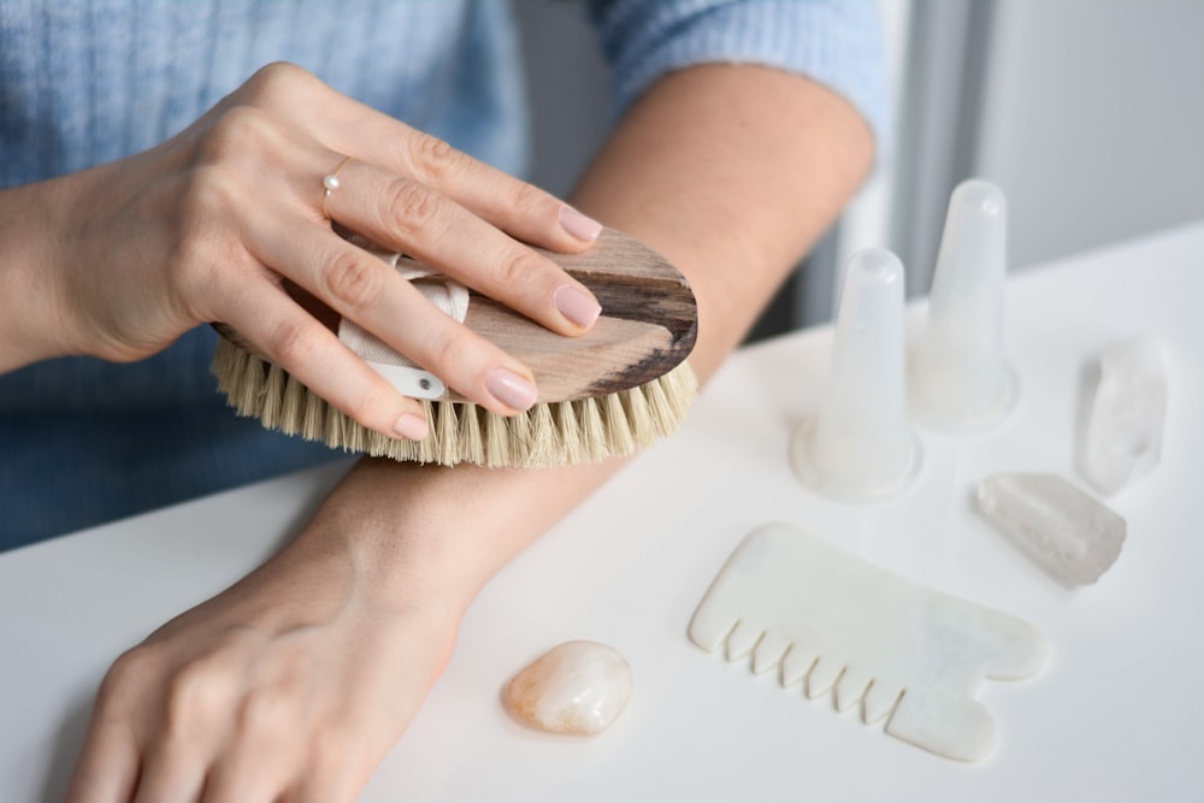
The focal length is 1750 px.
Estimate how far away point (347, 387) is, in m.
0.44
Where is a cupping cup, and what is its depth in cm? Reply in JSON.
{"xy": [862, 393], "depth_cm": 48.6}
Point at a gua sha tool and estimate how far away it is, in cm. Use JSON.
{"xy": [866, 639], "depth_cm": 45.6}
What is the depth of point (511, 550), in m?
0.48
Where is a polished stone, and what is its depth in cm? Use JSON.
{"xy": [572, 689], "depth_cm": 44.2}
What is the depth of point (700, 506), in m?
0.50
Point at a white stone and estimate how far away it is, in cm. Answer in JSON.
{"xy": [1125, 415], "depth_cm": 51.2}
